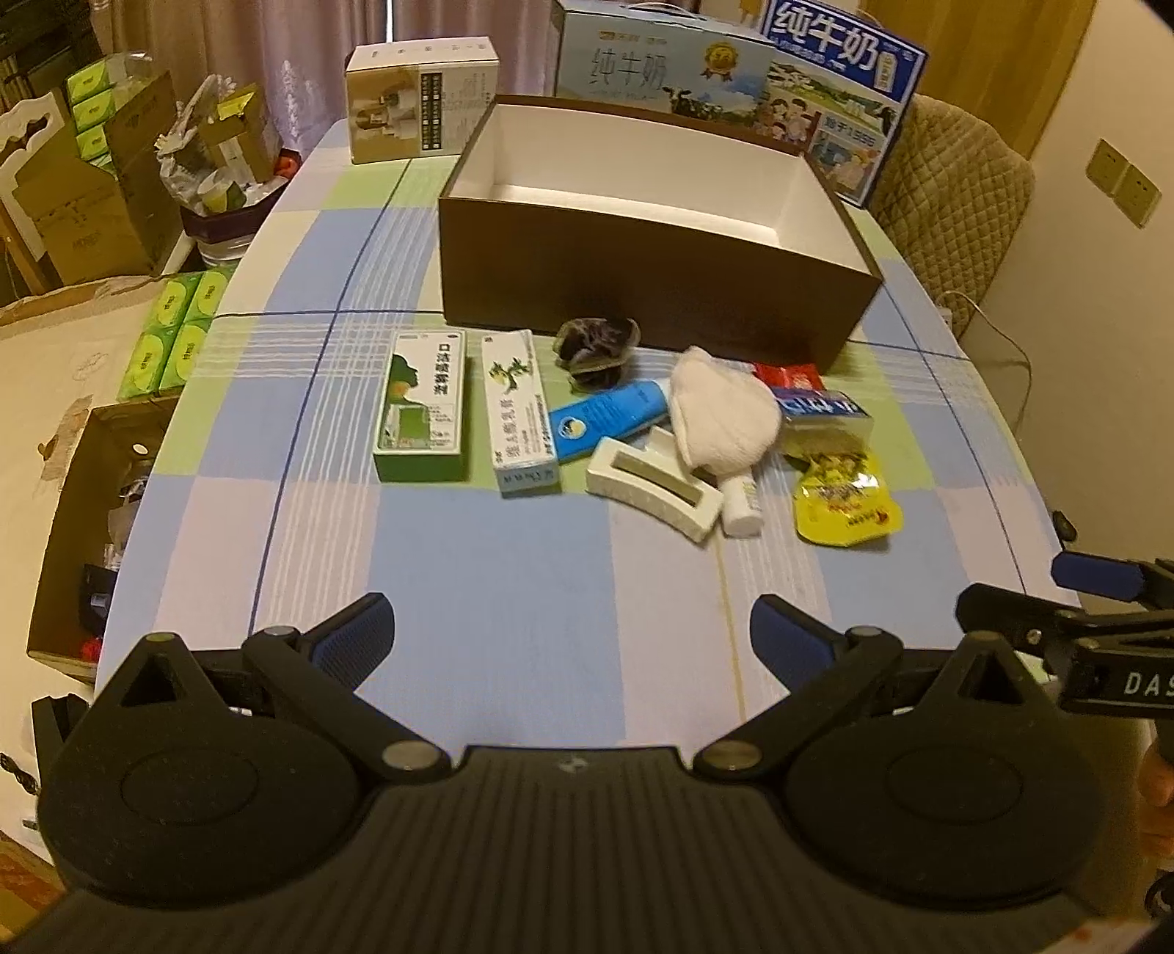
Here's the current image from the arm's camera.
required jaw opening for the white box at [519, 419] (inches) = 1.5
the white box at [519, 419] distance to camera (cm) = 34.8
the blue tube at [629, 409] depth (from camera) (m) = 0.382
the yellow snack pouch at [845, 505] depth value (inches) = 14.2
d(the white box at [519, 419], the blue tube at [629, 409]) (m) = 0.082
